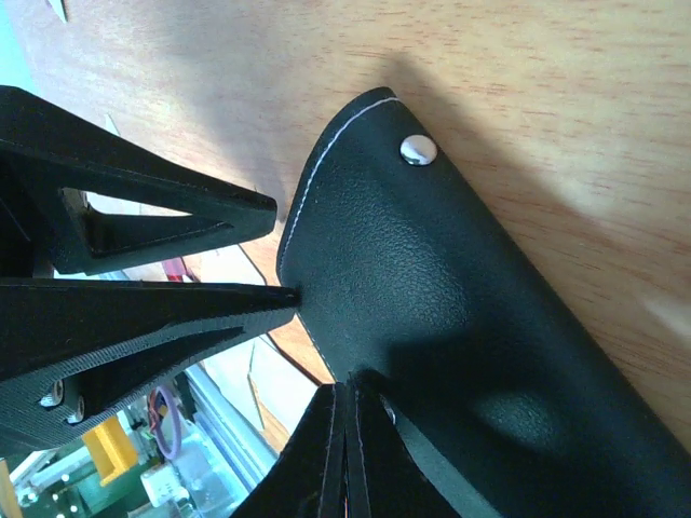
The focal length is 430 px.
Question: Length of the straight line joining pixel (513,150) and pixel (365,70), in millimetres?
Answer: 39

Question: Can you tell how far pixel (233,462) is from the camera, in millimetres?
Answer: 364

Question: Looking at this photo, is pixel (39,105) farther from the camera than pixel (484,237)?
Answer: yes

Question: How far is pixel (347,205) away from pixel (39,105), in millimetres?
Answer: 84

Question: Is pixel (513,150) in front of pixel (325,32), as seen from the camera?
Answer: yes

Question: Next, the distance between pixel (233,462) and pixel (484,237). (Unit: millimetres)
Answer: 364

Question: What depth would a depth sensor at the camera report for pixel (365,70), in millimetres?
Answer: 93

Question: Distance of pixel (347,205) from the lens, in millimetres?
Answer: 87

